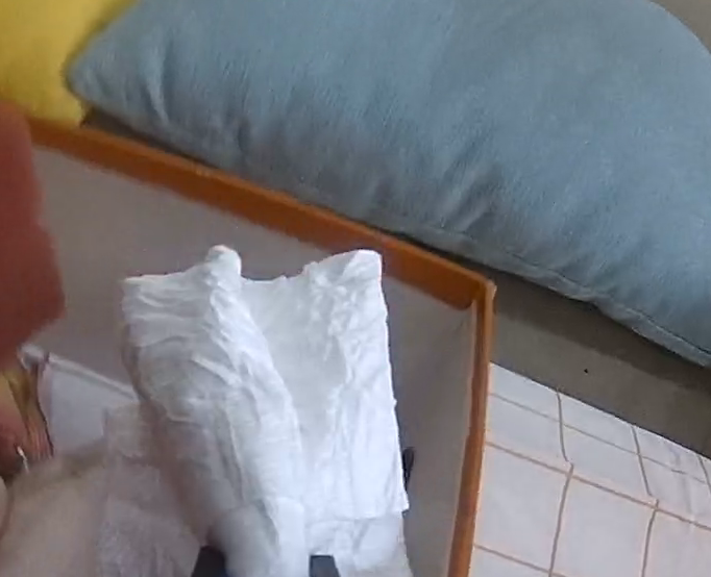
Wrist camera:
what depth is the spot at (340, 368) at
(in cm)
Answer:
15.5 cm
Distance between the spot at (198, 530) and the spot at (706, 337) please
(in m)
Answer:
0.384 m
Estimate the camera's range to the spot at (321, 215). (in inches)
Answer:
9.9 in
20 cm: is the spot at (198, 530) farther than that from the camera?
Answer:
no
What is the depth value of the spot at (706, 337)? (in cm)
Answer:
43.2 cm
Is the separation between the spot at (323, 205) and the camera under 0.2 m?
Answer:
no
